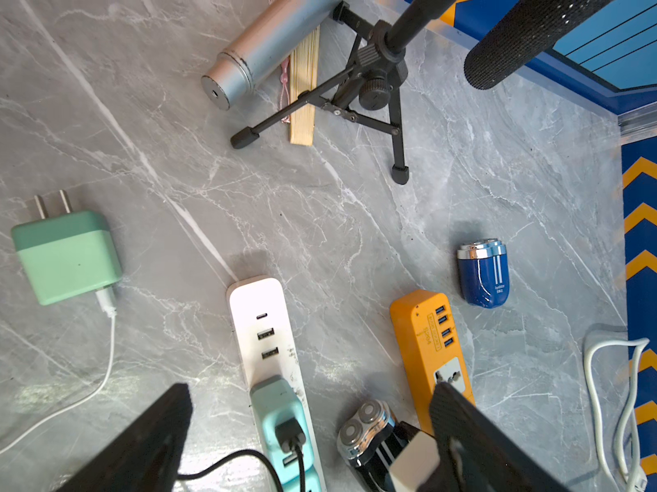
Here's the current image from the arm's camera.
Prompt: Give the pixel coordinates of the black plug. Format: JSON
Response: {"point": [290, 430]}

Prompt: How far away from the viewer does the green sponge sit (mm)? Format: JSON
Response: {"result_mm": null}

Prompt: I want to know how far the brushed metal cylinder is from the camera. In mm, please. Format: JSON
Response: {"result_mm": 198}

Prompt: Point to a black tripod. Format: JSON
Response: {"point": [372, 85]}

